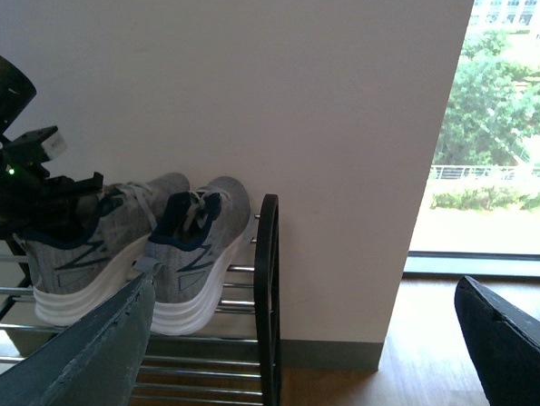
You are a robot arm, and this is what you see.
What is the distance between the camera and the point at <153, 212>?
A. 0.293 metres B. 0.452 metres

B

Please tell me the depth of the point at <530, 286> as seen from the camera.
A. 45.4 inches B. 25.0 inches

A

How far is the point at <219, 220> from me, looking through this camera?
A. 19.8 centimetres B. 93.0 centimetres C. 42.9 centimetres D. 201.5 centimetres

C

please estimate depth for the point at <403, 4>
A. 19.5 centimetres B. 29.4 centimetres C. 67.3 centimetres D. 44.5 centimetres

D

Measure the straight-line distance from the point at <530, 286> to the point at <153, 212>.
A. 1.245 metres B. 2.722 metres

A

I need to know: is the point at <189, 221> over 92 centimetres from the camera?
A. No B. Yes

A

